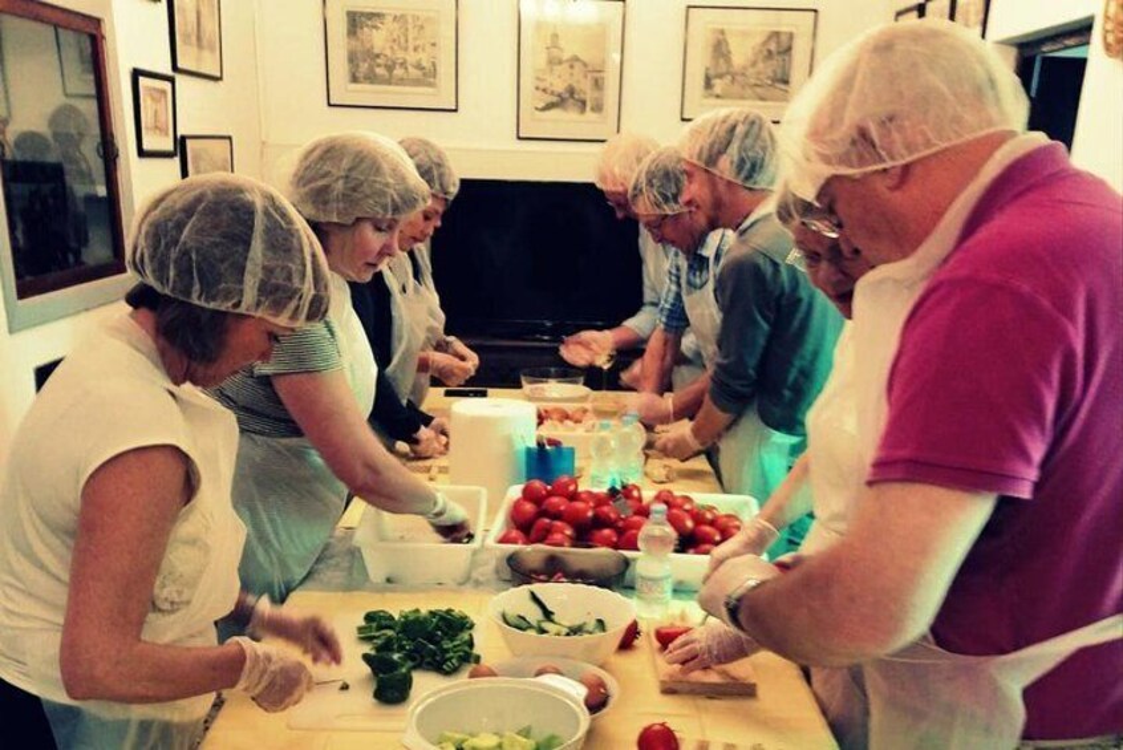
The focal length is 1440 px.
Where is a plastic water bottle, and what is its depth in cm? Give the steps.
Pixel: (655, 564)
Edge pixels: (651, 617), (660, 503)
Size in pixels = sqrt((660 - 651)**2 + (617 - 503)**2) = 114 px
Physical size ~ 19.4 cm
Distance = focal length * physical size / size in pixels = 1440 * 19.4 / 114 = 245.1 cm
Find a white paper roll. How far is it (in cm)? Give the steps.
Pixel: (490, 445)
Edge pixels: (483, 522), (498, 398)
Size in pixels = sqrt((498 - 483)**2 + (522 - 398)**2) = 125 px
Physical size ~ 25.3 cm
Distance = focal length * physical size / size in pixels = 1440 * 25.3 / 125 = 291.5 cm
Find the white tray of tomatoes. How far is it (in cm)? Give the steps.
Pixel: (617, 522)
Edge pixels: (495, 517), (740, 527)
Size in pixels = sqrt((740 - 495)**2 + (527 - 517)**2) = 245 px
Physical size ~ 44.3 cm
Distance = focal length * physical size / size in pixels = 1440 * 44.3 / 245 = 260.4 cm
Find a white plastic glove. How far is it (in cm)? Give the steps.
Pixel: (709, 647)
Edge pixels: (663, 655), (755, 641)
Size in pixels = sqrt((755 - 663)**2 + (655 - 641)**2) = 93 px
Physical size ~ 14.5 cm
Distance = focal length * physical size / size in pixels = 1440 * 14.5 / 93 = 224.5 cm
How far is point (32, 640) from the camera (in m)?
2.012
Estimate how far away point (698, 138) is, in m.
3.116
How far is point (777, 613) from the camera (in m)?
1.889
